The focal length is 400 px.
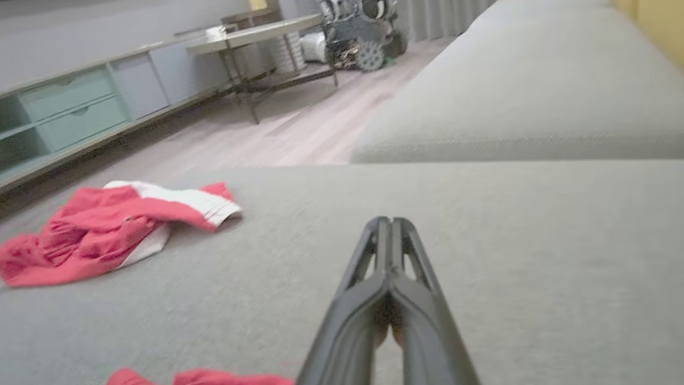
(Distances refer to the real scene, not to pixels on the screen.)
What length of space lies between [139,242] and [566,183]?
0.405 metres

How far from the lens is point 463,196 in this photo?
350 millimetres

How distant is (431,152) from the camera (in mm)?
609

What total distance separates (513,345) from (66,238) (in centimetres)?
45.4

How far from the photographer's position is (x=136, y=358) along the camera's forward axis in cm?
28.4

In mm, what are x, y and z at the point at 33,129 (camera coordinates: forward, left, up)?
(1901, 1376, 283)

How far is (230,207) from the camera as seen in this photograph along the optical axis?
41.6 cm

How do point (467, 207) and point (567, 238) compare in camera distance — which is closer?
point (567, 238)

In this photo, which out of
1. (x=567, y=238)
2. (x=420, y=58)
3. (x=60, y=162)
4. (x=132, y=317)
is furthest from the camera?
(x=420, y=58)

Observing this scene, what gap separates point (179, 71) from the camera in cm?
247.9

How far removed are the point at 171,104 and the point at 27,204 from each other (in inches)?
34.99

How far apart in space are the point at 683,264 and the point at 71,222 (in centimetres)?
54.2

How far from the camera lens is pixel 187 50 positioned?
90.43 inches

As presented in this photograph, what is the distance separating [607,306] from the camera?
0.205 metres

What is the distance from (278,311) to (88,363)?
0.465 feet

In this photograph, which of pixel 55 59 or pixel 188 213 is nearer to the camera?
pixel 188 213

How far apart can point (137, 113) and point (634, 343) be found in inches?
98.12

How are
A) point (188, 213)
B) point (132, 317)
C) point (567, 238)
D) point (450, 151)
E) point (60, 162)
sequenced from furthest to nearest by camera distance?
point (60, 162)
point (450, 151)
point (188, 213)
point (132, 317)
point (567, 238)

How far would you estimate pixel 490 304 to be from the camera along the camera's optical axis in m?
0.230

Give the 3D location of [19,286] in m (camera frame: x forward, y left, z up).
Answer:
(0.435, 0.331, -0.097)

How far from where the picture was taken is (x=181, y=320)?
0.303 m

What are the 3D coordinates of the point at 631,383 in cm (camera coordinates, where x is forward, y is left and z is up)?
(16.7, -13.3, -8.9)

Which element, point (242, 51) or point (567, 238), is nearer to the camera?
point (567, 238)
